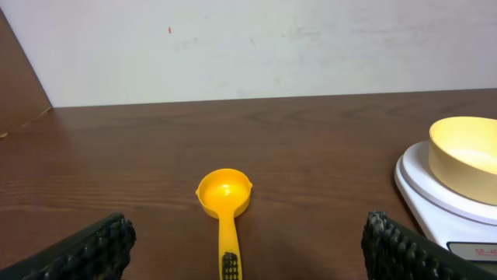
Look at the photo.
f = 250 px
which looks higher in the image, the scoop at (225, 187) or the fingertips The scoop at (225, 187).
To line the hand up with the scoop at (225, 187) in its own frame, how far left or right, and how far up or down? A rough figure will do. Left by 33 mm and down by 129 mm.
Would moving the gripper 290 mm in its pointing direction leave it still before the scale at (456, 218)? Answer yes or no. No.
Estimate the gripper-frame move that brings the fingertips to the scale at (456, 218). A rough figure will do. Right by 208 mm, down by 110 mm and forward by 121 mm.
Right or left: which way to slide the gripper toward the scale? Right.
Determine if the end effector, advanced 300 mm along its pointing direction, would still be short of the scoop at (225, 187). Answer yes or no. No.
